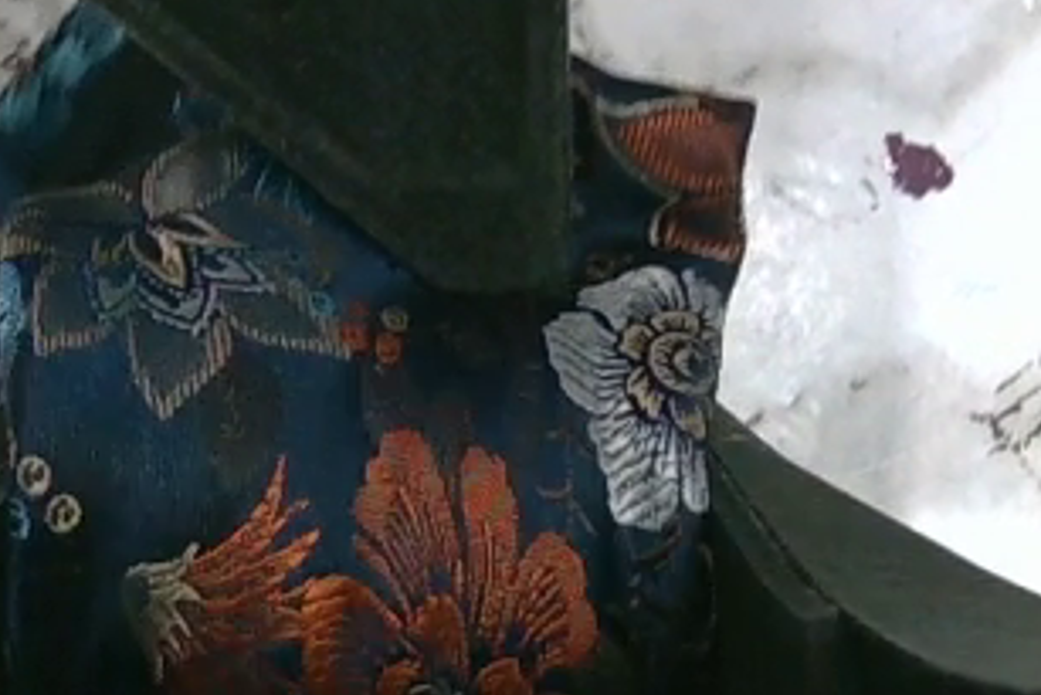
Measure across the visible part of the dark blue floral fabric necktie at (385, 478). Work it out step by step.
Actual span ≈ 5.4 cm
Endpoints: (14, 449), (707, 504)
Span in pixels = √((707 − 14)² + (504 − 449)²) = 695 px
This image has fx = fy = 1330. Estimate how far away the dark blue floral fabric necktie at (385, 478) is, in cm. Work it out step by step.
Depth = focal length × actual span / span in pixels = 1330 × 5.4 / 695 = 10.3 cm
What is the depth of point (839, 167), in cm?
17.0
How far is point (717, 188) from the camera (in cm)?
11.4
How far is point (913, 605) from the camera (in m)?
0.08
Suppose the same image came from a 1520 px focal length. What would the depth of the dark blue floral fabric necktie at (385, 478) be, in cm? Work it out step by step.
Depth = focal length × actual span / span in pixels = 1520 × 5.4 / 695 = 11.8 cm
